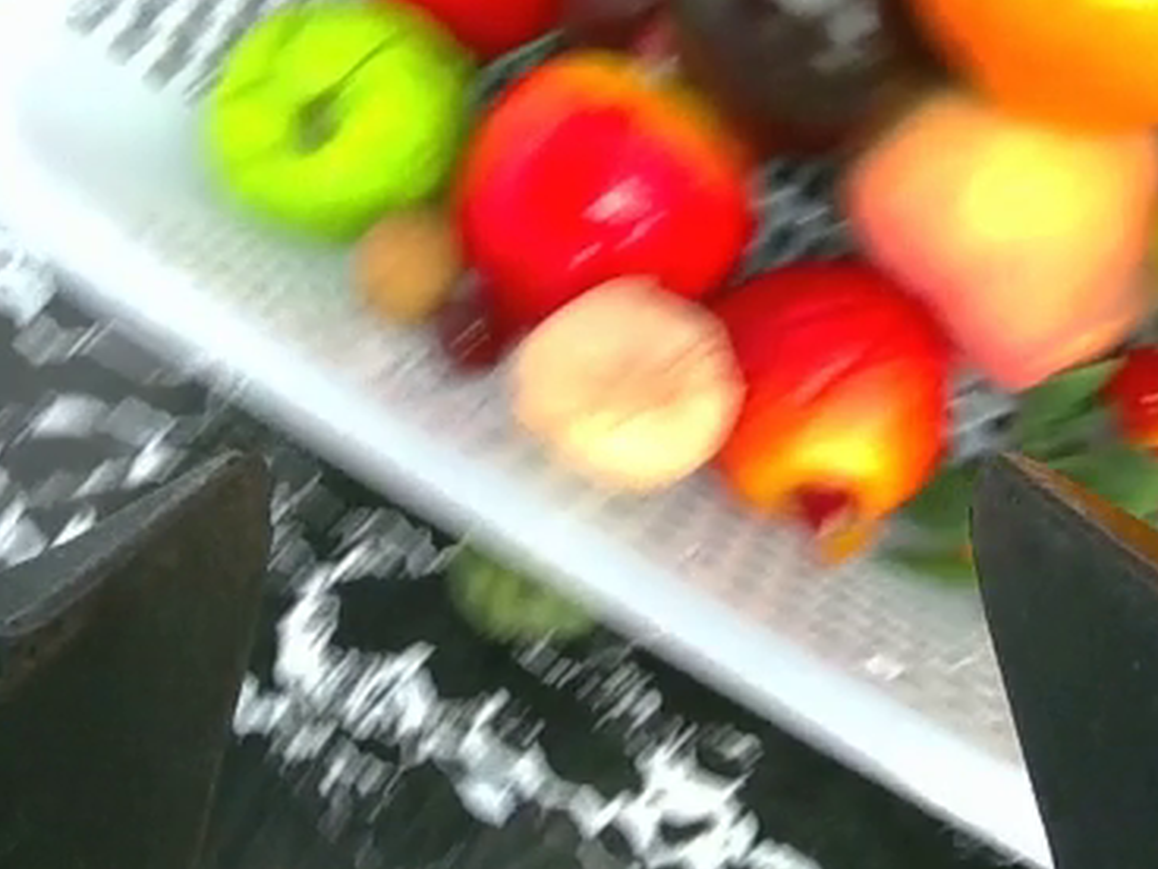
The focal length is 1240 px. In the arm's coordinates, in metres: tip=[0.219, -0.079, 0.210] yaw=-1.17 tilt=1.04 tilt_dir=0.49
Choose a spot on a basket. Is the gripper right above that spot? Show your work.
Basket: at (7, 67)
Spot straight below the gripper: (710, 510)
Gap right in the image ≈ -0.154 m
Gap up in the image ≈ 0.099 m
Image right, in the arm's axes = (cos(yaw), sin(yaw)) = (cos(-1.17), sin(-1.17)) = (0.390, -0.921)
Image up, in the arm's axes = (-sin(yaw), cos(yaw)) = (0.921, 0.390)
Move = gap right * image right + gap up * image up = -0.154 * (0.390, -0.921) + 0.099 * (0.921, 0.390) = (0.031, 0.180) m
Goal = tip + move = (0.219, -0.079) + (0.031, 0.180) = (0.250, 0.101) m
Distance to move = sqrt(0.031^2 + 0.180^2) = 0.183 m
Lined up (within 0.02 m)? 0.183 >= 0.02, so no
